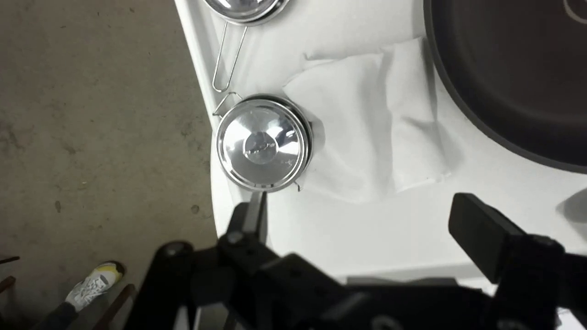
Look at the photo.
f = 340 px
Query: what's the real distance the point at (469, 156) to the white cloth at pixel (362, 124)
In inches, please.
Result: Roughly 4.7 inches.
Query: what's the real distance the point at (185, 308) to the point at (135, 137)
In inches, please.
Result: Roughly 53.1 inches.
Query: what's the real distance the point at (345, 271) to the point at (90, 160)
In inches, please.
Result: Roughly 51.3 inches.
Query: what's the real distance the point at (473, 37) to the point at (155, 111)
In inches, please.
Result: Roughly 45.4 inches.
Query: Please tell me the depth of the point at (90, 160) as seen from the camera. In inches, please.
Result: It's 53.8 inches away.
